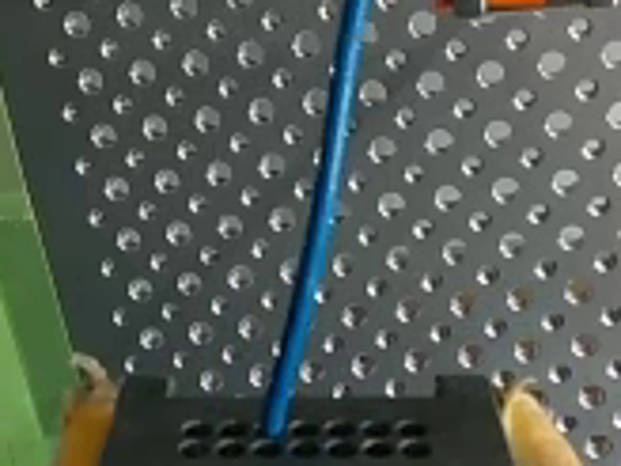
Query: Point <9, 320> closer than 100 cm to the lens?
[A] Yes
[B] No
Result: A
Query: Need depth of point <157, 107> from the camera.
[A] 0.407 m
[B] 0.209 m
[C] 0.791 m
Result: A
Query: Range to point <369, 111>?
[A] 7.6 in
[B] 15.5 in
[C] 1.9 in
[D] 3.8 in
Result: B
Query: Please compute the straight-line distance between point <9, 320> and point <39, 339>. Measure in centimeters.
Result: 1.4 cm
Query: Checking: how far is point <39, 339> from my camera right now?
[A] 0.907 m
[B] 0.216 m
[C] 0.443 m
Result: C
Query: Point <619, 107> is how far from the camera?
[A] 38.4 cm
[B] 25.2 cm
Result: A
